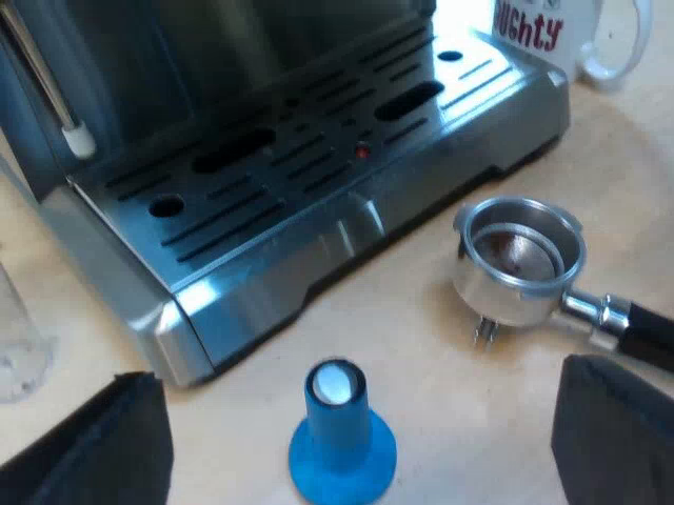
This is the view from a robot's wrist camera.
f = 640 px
<question>How far is the blue tamper at <340, 431> located from pixel <230, 453> (centimetres)?</question>
<answer>8.0 centimetres.</answer>
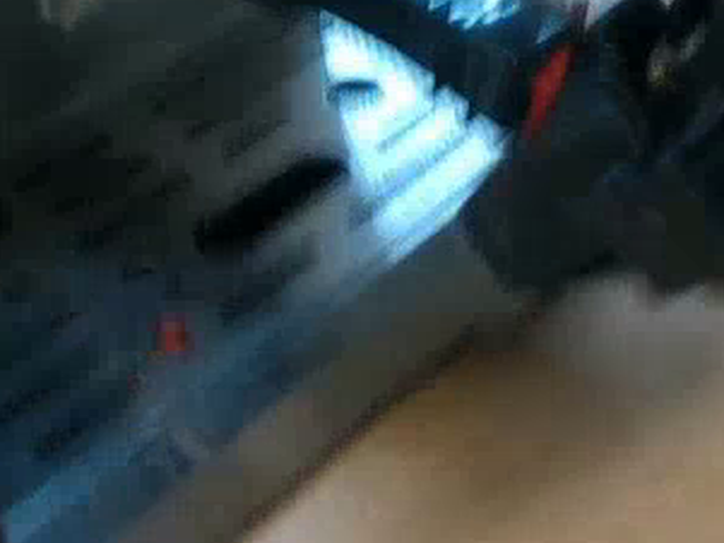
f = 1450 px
<question>How far is pixel <424, 289> located from pixel <111, 448> (centimetres)?</question>
<answer>9.8 centimetres.</answer>
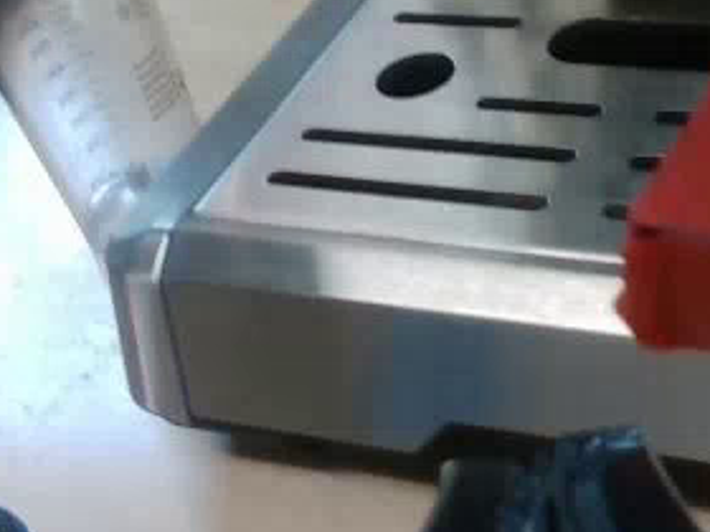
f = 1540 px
<question>How far is pixel <282, 143> located from pixel <457, 391> (centimetres)?</question>
<answer>7.7 centimetres.</answer>
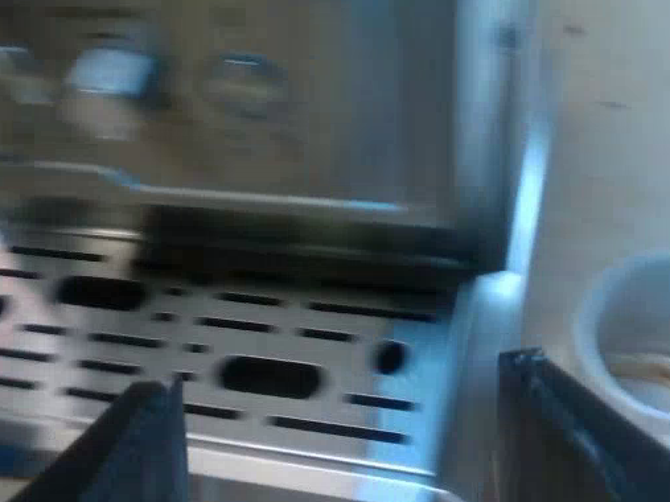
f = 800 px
<question>How far is the slotted drip tray at <216, 336> located from the pale wooden tabletop at <627, 110> (centimetres)?</question>
<answer>30.7 centimetres.</answer>
